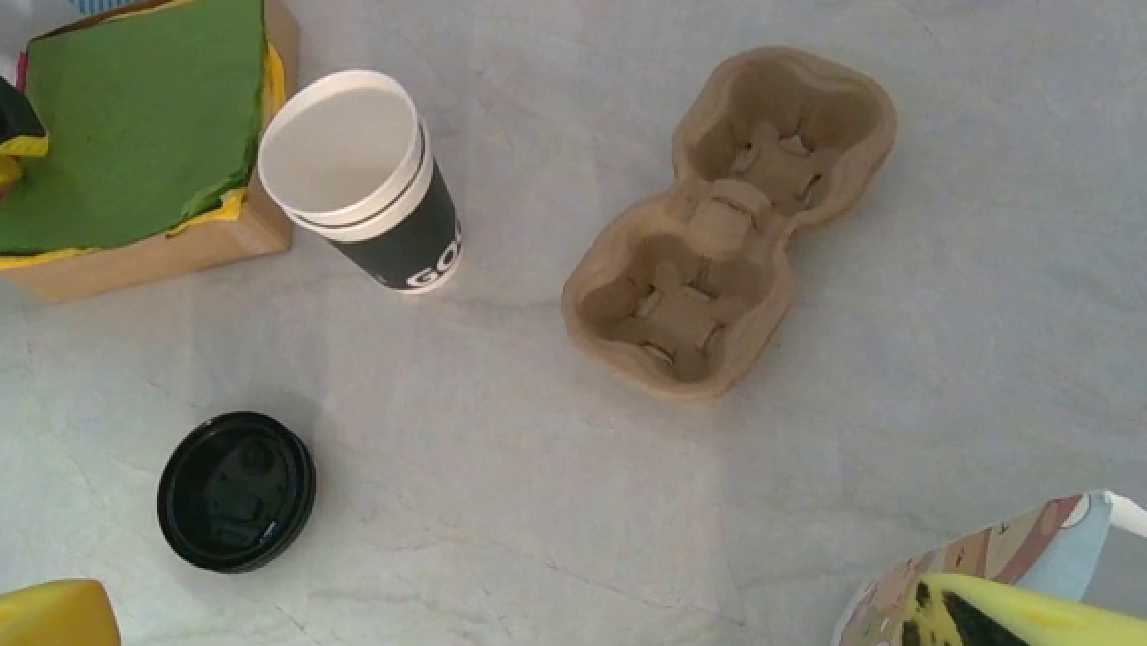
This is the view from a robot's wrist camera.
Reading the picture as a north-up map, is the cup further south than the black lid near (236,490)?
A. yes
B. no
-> B
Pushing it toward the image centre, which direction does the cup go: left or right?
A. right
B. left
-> A
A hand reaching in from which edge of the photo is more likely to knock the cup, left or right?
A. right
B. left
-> B
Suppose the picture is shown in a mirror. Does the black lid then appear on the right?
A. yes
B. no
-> A
